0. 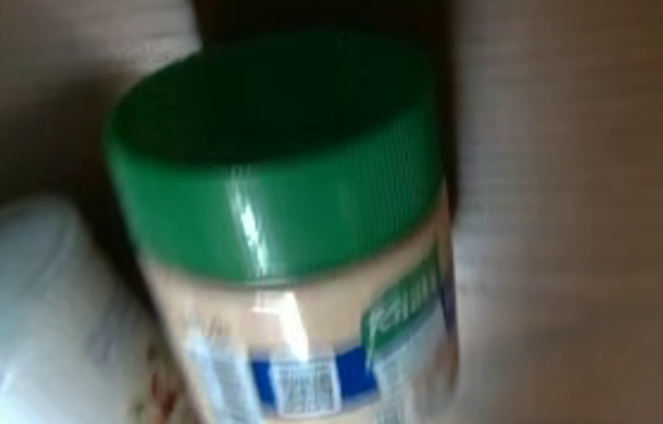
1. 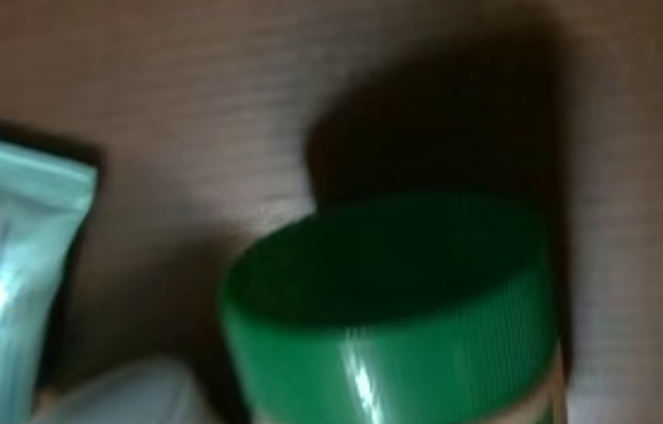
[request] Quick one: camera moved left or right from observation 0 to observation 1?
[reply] Left
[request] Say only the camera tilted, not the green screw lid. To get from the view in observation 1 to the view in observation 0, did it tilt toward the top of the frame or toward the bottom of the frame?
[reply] Toward the bottom of the frame
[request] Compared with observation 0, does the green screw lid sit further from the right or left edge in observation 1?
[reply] Left
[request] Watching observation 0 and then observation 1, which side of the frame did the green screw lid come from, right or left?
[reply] Left
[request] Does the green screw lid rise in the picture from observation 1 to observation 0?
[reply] Yes
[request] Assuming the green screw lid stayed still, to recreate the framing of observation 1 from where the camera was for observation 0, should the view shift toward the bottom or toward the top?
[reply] Toward the top
